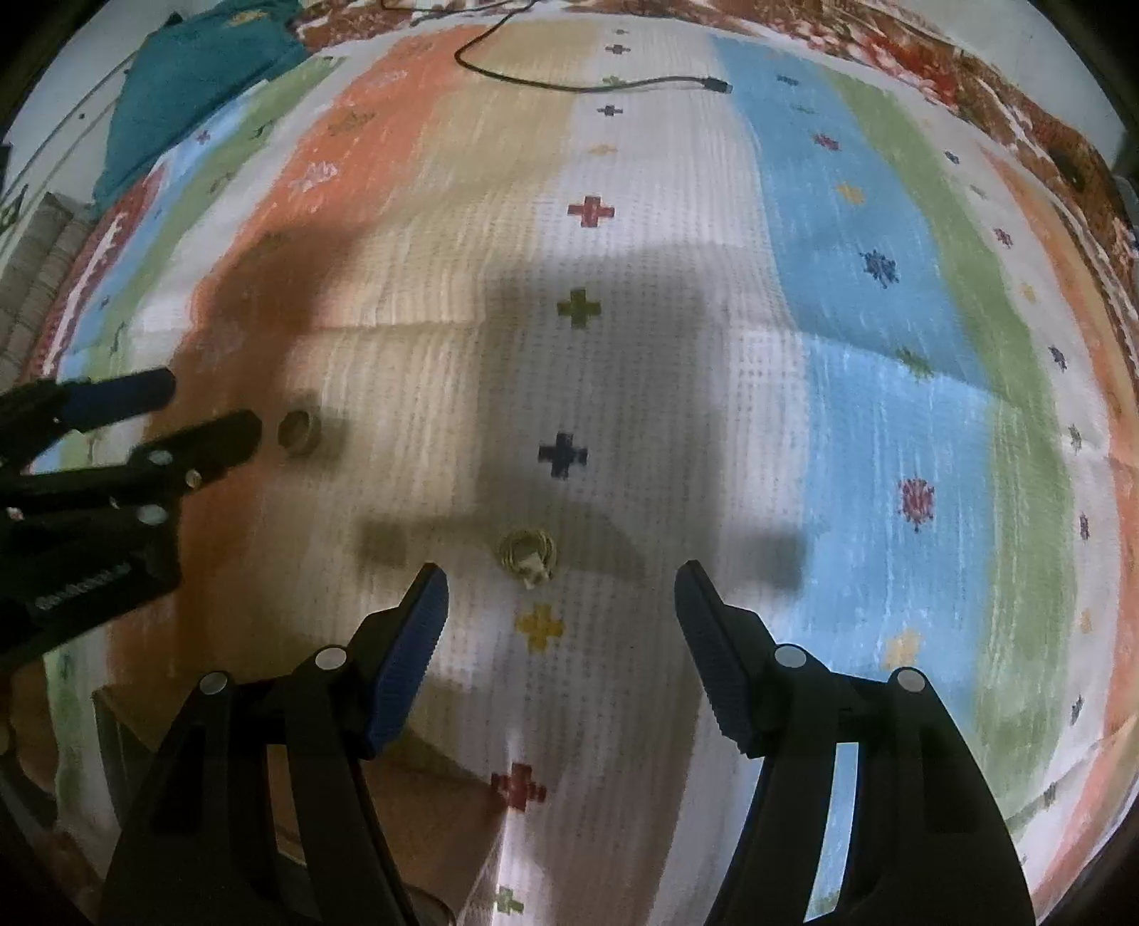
- Is the breadth of the white stone seen at x=527, y=553 smaller than 0.78 centimetres?
= Nope.
- Tell me how far it is between the white stone seen at x=527, y=553 and the brown box seen at x=399, y=784. Answer in centimeters. Leave out the unit.
= 9.8
